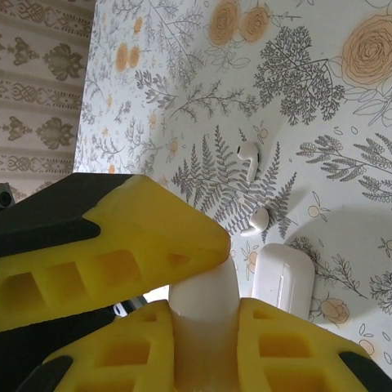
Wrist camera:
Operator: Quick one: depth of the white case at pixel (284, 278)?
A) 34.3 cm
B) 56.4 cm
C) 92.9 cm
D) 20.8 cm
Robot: D) 20.8 cm
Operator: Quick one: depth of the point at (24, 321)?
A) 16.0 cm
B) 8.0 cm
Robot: B) 8.0 cm
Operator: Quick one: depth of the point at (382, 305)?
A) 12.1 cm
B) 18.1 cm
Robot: B) 18.1 cm
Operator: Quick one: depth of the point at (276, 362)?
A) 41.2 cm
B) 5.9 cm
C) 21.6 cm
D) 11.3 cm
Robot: B) 5.9 cm
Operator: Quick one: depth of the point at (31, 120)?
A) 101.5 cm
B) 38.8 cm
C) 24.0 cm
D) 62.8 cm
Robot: D) 62.8 cm
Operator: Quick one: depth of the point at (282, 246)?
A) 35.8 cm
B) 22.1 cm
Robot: B) 22.1 cm
